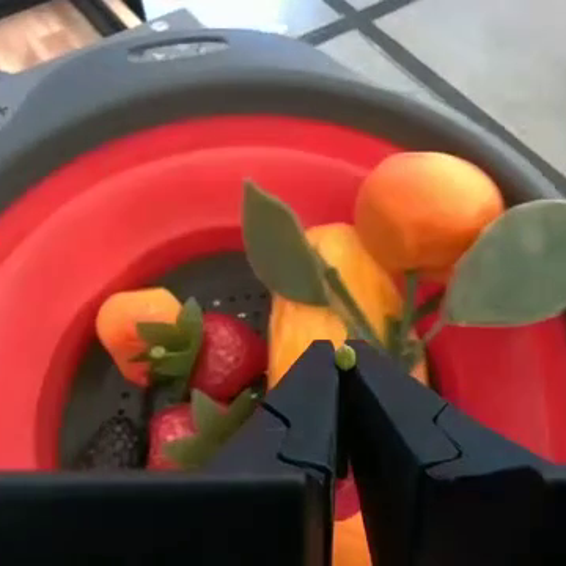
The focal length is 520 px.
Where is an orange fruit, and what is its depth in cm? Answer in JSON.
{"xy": [426, 198], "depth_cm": 14.0}
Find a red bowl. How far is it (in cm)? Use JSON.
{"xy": [131, 213], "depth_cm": 18.2}
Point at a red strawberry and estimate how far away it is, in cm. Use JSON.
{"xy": [231, 362], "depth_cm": 17.1}
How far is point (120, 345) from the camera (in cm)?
17.7
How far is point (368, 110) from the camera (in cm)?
17.3
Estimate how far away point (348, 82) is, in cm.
17.2
